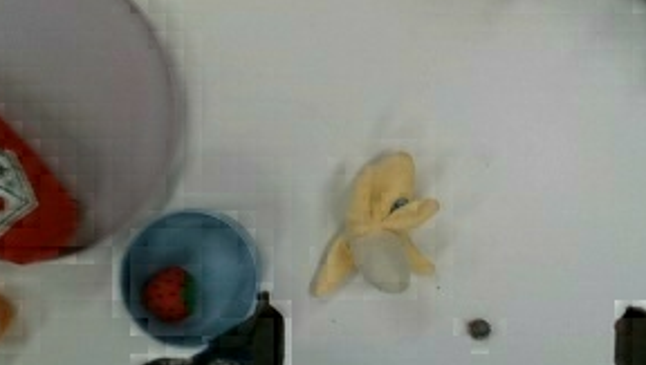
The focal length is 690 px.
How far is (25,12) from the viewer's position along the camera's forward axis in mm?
515

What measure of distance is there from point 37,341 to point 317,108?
280mm

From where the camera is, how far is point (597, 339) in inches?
21.71

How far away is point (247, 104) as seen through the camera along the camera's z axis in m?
0.543

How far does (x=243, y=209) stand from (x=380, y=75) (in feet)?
0.501

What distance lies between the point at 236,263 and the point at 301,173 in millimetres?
87

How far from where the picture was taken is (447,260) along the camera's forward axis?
1.796 ft

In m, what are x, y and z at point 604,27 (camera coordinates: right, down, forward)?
(0.227, -0.125, 0.569)

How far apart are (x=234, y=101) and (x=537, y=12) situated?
0.830ft

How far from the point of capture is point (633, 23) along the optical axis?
22.48 inches

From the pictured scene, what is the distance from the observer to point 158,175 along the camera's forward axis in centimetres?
52.9

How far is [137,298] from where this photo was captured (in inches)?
20.47

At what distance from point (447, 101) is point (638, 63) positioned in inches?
6.29

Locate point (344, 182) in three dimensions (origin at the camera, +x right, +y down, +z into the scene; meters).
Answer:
(0.017, 0.000, 0.547)

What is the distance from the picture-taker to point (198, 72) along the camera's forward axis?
21.21 inches

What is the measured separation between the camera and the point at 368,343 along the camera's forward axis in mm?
537

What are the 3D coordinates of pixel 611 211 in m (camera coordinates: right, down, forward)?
(0.232, 0.024, 0.562)

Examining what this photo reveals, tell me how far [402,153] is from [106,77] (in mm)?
233
